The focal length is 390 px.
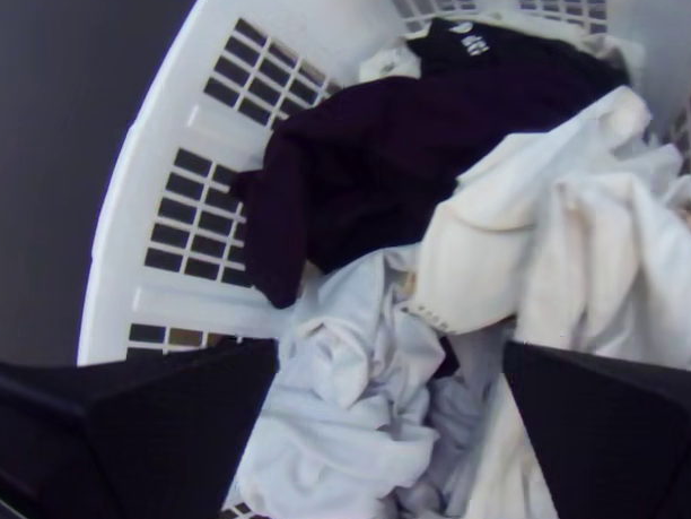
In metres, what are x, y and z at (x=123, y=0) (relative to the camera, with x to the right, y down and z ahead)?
(-0.445, -0.486, 0.536)

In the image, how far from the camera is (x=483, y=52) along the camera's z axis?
0.889 ft

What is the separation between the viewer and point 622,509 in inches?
1.82

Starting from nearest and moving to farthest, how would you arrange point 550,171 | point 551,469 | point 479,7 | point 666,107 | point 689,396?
point 689,396 < point 551,469 < point 550,171 < point 666,107 < point 479,7

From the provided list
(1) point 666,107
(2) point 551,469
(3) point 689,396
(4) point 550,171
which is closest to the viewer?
(3) point 689,396

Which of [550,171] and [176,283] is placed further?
[176,283]

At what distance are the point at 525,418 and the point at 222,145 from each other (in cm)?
30.3

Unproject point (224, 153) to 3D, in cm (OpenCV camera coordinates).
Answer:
(-10.5, -8.9, 31.4)

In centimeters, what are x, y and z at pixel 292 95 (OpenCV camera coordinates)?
(-5.2, -15.4, 34.4)

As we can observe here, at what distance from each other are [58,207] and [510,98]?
2.253ft

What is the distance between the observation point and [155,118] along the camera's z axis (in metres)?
0.262

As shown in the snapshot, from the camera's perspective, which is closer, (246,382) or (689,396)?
(689,396)

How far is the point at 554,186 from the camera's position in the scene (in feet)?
0.486

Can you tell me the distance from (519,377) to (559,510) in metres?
0.039

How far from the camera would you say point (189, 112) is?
28.1 centimetres

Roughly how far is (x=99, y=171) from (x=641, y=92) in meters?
0.775

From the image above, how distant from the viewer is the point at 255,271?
0.330 metres

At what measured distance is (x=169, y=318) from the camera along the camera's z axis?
31.1cm

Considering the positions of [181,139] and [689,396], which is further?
[181,139]

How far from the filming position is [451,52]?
0.286 metres

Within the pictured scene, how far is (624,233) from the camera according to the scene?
0.129 meters

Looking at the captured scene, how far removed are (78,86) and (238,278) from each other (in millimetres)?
532

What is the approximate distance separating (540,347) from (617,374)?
32 mm
